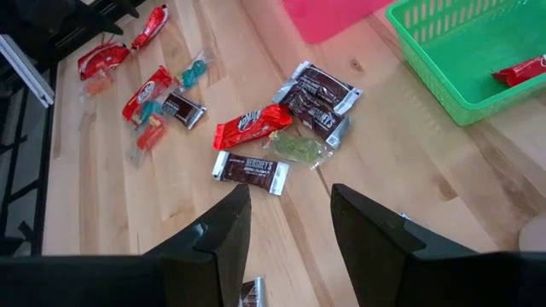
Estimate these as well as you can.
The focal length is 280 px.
- Looking through the camera, how would the red candy seen at x=252, y=126 have to move, left/right, up/down and forward/back, to end up at the dark wrapper seen at x=260, y=173? (Unit: mm)
- right by 8 mm; down by 46 mm; back by 13 mm
- Would you say the green basket seen at x=467, y=37 sits to the left of the claw?
- nope
- Down or up: in the picture, where is the green basket seen at x=467, y=37 compared with the dark wrapper?
- up
- Does the gripper undershoot the green basket seen at x=467, y=37 with its fingertips when it advances 220 mm in its pointing direction?
- nope
